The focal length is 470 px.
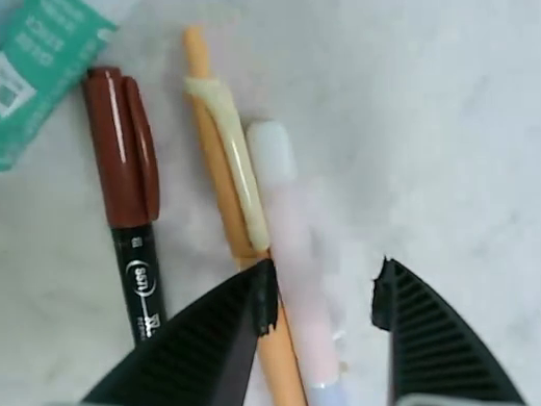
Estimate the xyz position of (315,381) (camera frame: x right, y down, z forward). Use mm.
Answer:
(15, 57, 149)

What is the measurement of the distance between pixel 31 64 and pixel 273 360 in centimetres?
10.5

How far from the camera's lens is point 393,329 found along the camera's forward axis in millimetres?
103

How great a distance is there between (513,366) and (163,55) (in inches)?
5.93

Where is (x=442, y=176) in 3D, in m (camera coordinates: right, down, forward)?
(0.052, -0.008, 0.138)

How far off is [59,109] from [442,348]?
0.382 ft

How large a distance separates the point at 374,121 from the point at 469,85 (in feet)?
0.09

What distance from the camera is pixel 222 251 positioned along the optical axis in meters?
0.15

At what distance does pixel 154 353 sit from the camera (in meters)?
0.10

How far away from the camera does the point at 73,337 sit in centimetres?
15.6

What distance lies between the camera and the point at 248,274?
0.13 m

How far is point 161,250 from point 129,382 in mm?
63

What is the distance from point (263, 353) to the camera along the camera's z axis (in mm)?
147

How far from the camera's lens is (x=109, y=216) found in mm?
133

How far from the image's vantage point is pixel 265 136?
0.13 m

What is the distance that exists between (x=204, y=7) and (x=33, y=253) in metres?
0.09

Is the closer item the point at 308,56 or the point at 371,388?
the point at 308,56

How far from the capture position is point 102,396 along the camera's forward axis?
8.3 cm

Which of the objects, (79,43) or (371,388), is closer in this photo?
(79,43)

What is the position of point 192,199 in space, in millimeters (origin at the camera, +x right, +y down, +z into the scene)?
(-23, -1, 142)

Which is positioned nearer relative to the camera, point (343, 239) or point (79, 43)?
point (79, 43)
